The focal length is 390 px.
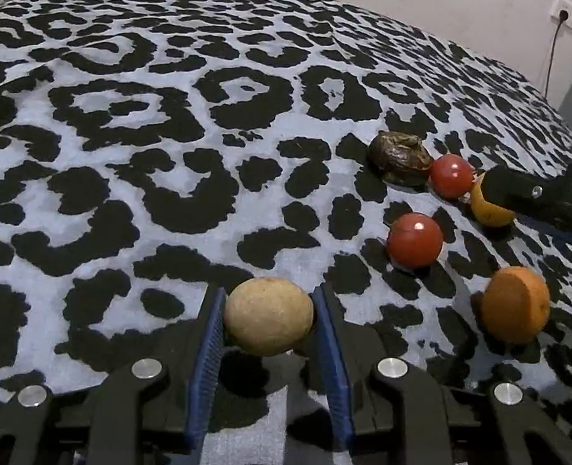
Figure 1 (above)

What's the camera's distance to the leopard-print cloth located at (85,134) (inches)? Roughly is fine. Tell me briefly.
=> Around 7 inches.
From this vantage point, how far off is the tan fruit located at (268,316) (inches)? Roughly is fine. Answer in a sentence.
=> It's 4 inches away.
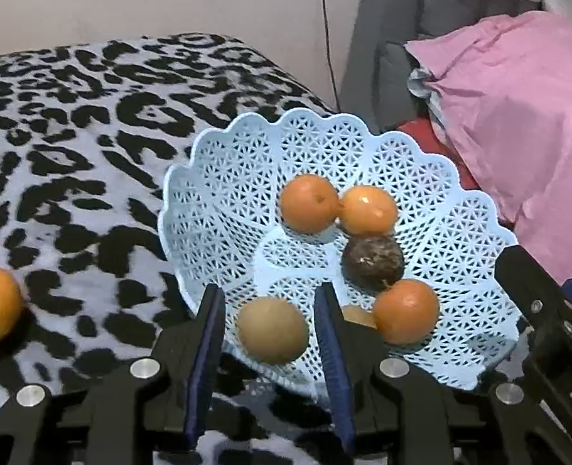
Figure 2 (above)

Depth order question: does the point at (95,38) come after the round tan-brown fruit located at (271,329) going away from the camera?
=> yes
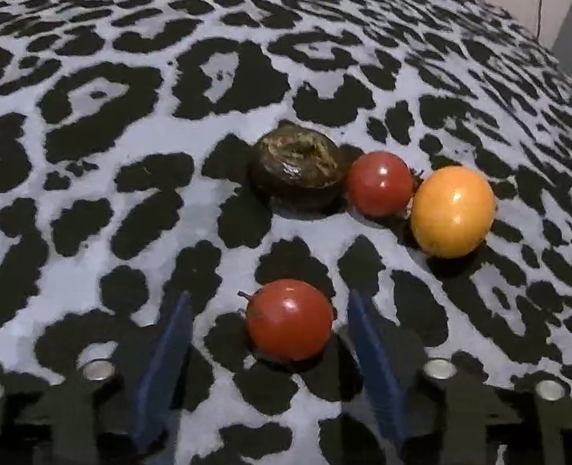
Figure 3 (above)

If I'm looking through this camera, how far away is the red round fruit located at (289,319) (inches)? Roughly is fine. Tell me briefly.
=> Maybe 5 inches.
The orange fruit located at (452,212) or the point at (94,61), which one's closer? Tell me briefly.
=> The orange fruit located at (452,212).
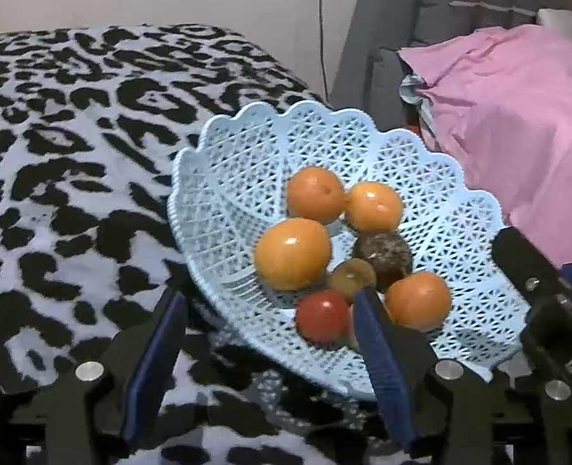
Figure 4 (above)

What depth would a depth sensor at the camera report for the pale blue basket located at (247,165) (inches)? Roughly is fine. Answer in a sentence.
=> I'd say 10 inches.
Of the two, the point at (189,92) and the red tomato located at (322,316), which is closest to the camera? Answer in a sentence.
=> The red tomato located at (322,316) sits closer.
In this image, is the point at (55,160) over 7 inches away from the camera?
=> yes
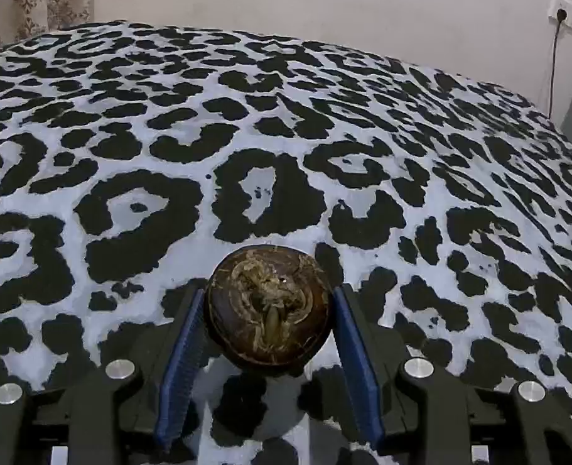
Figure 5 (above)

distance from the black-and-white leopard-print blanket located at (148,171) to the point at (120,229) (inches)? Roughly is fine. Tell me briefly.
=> Looks like 2 inches.
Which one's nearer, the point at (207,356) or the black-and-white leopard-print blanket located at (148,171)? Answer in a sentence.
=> It looks like the point at (207,356) is nearer.
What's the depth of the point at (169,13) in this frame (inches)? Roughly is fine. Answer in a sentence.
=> That's 39 inches.
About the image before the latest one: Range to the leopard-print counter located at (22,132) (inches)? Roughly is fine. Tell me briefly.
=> Maybe 9 inches.
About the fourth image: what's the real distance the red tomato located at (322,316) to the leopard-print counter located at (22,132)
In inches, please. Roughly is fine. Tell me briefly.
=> Estimated: 10 inches.
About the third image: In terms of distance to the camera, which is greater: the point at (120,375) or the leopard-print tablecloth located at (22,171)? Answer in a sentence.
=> That would be the leopard-print tablecloth located at (22,171).
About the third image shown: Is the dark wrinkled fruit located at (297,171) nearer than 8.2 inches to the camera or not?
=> yes
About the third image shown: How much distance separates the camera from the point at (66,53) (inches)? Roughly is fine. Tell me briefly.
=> Looks like 8 inches.
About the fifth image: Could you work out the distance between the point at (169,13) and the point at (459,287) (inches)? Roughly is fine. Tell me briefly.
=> Roughly 44 inches.
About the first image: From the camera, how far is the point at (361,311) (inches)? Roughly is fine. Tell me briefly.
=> Roughly 7 inches.
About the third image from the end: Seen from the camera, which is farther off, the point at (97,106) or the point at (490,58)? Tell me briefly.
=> Probably the point at (490,58).
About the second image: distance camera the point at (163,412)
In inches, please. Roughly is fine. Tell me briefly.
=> Roughly 3 inches.
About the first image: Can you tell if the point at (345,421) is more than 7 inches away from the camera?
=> no
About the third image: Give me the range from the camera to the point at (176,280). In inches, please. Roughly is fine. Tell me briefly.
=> Estimated at 5 inches.
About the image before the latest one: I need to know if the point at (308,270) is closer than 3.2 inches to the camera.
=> no
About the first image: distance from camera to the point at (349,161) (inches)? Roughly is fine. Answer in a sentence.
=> Its depth is about 9 inches.
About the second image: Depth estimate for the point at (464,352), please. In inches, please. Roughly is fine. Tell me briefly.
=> Looks like 7 inches.
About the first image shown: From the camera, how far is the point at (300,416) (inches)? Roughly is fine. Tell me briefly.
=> 5 inches.
